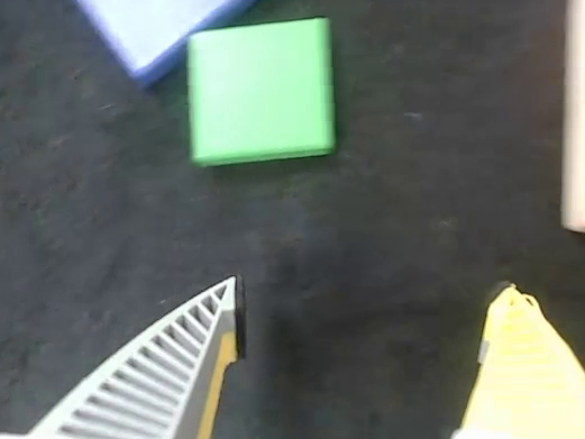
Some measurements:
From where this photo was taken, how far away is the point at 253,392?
About 135 millimeters
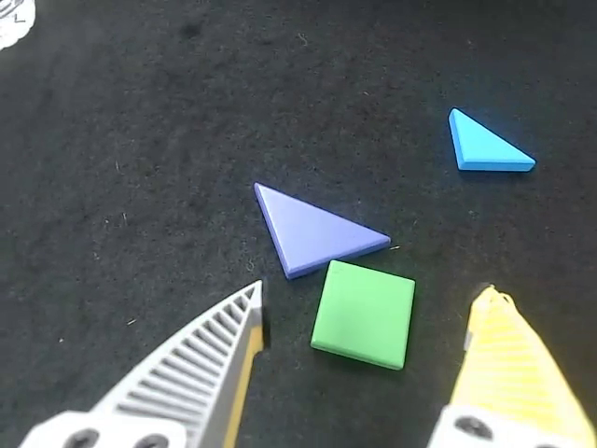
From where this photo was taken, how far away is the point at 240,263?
About 182 millimeters
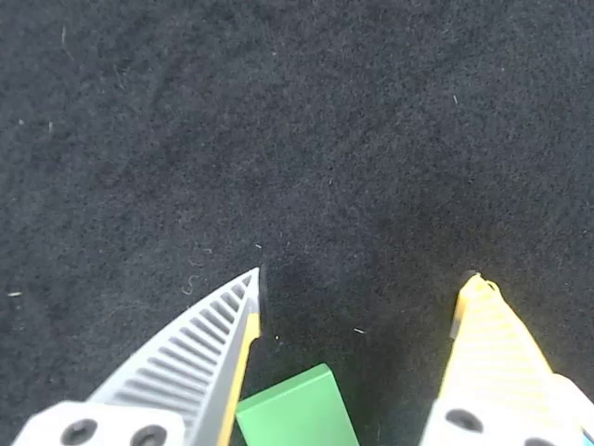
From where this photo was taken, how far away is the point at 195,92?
About 143 millimeters
